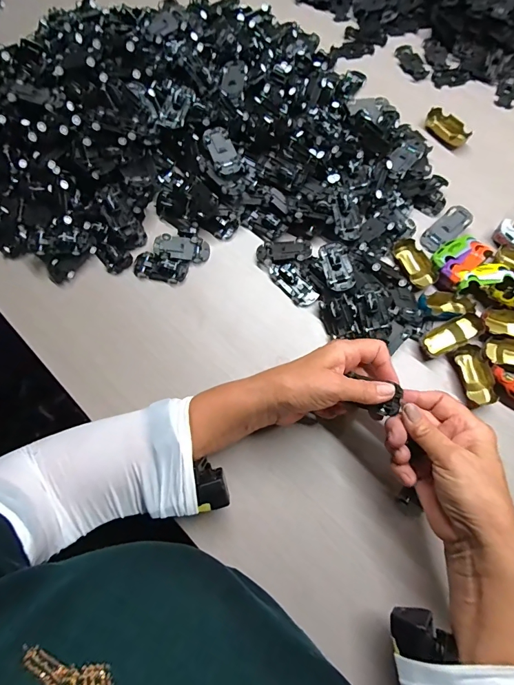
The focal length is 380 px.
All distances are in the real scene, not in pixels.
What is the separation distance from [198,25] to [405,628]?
705mm

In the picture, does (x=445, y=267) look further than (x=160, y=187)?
No

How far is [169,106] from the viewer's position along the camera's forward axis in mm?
458

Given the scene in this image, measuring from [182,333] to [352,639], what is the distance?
336mm

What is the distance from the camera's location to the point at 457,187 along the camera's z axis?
1.619 feet

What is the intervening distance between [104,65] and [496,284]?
0.515 meters

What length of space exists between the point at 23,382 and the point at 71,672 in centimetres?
123.2

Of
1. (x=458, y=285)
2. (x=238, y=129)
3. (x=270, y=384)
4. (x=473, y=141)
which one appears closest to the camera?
(x=270, y=384)

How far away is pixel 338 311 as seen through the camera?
16.51 inches

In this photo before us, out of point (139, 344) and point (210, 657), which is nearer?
point (210, 657)

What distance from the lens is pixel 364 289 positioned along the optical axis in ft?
1.391

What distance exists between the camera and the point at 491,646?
0.882 feet

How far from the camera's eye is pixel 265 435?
39.3cm

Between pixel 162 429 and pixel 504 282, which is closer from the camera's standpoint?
pixel 162 429

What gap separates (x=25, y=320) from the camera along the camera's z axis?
0.456 meters

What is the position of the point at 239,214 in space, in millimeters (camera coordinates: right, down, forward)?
(-22, -157, 470)

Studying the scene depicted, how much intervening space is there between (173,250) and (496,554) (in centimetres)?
41.6

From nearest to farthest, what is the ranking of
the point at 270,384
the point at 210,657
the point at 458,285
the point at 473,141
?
the point at 210,657
the point at 270,384
the point at 458,285
the point at 473,141

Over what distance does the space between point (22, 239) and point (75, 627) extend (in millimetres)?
439

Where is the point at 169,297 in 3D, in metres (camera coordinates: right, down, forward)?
(-0.103, -0.053, 0.451)

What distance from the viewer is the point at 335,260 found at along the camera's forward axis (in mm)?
426

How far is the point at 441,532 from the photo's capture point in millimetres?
302

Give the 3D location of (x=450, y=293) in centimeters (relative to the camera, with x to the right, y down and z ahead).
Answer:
(22.1, -5.6, 43.6)
